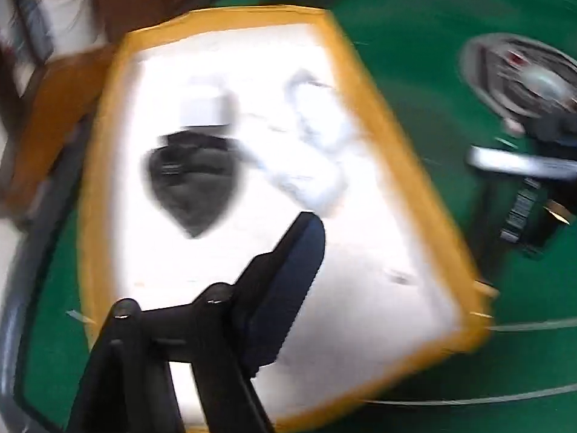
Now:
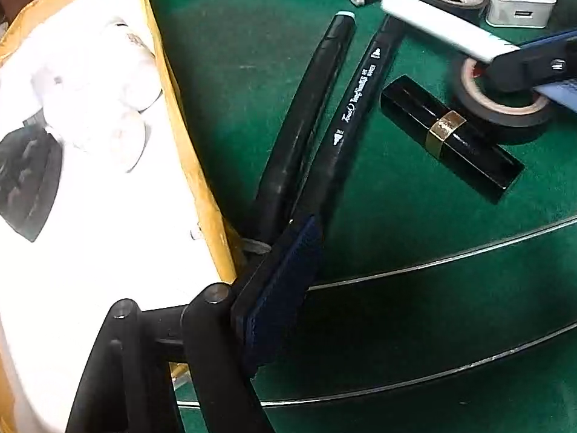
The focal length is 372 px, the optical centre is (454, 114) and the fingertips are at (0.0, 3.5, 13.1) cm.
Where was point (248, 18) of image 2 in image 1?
[423, 117]
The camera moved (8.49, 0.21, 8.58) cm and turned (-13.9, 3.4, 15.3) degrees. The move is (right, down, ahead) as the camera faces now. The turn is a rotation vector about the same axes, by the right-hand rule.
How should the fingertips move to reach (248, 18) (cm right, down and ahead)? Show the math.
In image 1: (423, 117)
Lens distortion: too large to triangulate
Estimated depth ≈ 21.4 cm
Right of the camera ≈ -13.7 cm
Down from the camera ≈ -6.4 cm
Offset = (right, down, depth) - fingertips = (-13.7, -6.4, 21.4) - (0.0, 3.5, 13.1) = (-13.7, -9.9, 8.3) cm
Would closing now pinch that exact spot? no
